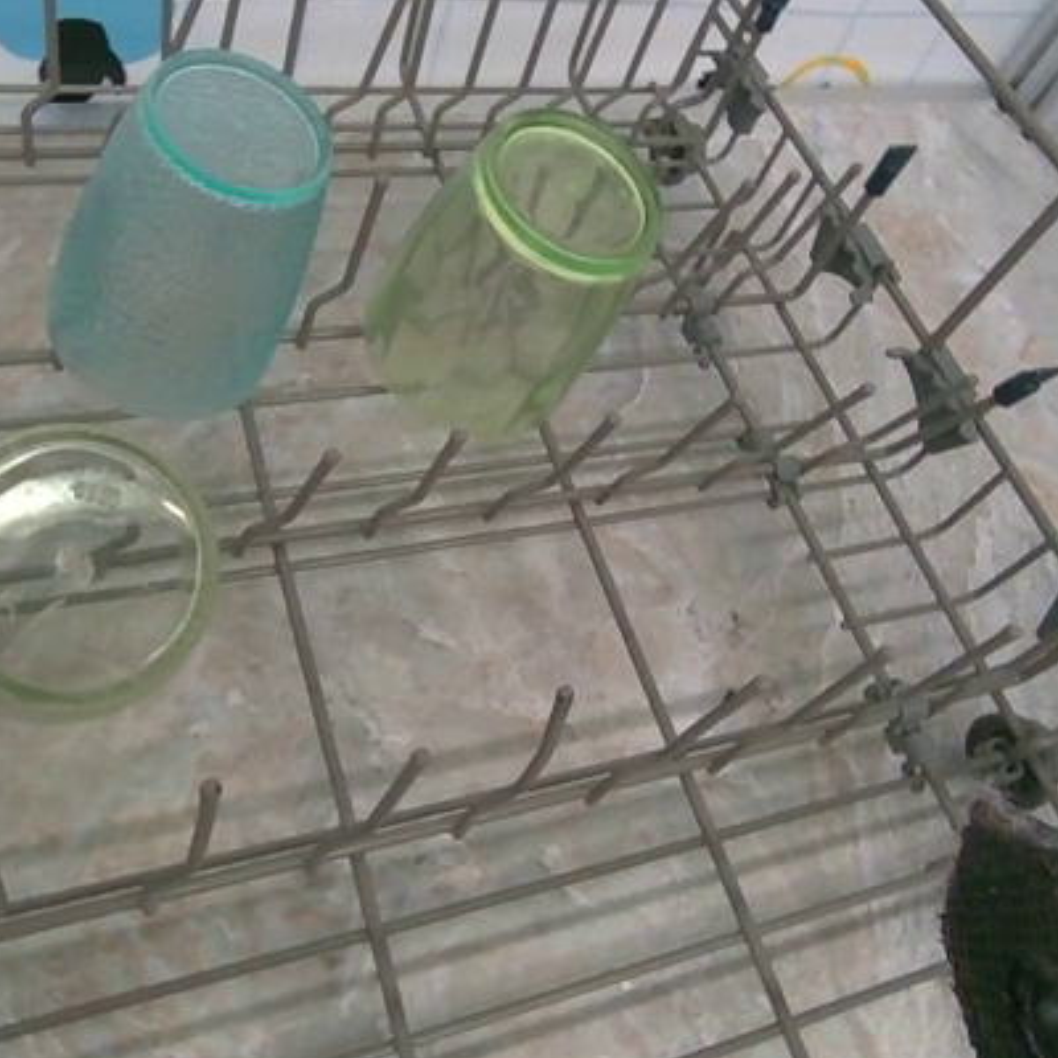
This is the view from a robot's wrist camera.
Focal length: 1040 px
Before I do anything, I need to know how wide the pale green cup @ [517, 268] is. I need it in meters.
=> About 0.071 meters.
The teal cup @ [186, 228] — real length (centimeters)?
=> About 11.5 centimeters.
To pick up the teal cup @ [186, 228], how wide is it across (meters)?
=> About 0.068 meters.
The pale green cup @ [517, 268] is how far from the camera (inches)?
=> About 12.2 inches.
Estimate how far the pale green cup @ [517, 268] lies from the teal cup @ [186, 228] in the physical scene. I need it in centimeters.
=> About 9.6 centimeters.
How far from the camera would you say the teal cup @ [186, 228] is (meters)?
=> About 0.281 meters.
